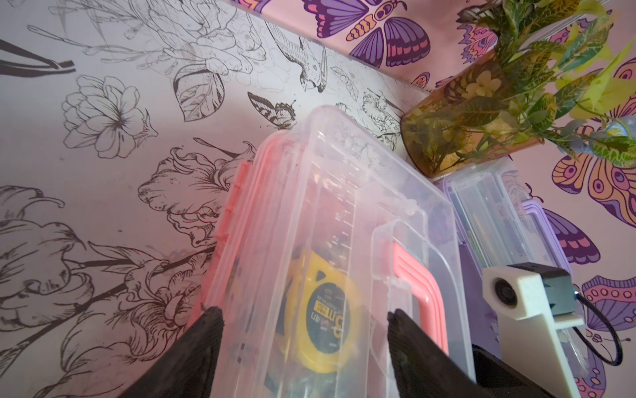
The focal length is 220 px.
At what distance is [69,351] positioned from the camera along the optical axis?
12.6cm

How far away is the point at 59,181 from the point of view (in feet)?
0.467

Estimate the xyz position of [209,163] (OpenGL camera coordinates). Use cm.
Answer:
(-8.8, 2.7, -20.2)

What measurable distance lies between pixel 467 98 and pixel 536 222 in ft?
0.659

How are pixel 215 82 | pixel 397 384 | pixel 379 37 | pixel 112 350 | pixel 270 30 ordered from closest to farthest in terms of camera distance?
pixel 397 384 → pixel 112 350 → pixel 215 82 → pixel 270 30 → pixel 379 37

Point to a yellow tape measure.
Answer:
[323,317]

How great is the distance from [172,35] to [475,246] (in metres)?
0.429

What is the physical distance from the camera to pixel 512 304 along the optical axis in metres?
0.175

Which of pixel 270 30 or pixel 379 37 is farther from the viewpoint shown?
pixel 379 37

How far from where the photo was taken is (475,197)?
0.311m

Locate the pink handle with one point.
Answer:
(420, 286)

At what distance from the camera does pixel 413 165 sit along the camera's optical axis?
43.4cm

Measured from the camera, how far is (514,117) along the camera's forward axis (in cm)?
31.3

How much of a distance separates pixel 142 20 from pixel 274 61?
13.9cm

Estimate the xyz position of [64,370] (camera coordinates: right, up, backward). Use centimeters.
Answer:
(-13.5, -9.1, -12.3)

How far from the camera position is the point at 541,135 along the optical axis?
308 mm

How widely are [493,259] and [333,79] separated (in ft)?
1.094

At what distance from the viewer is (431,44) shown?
0.468m

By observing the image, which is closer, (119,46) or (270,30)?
(119,46)
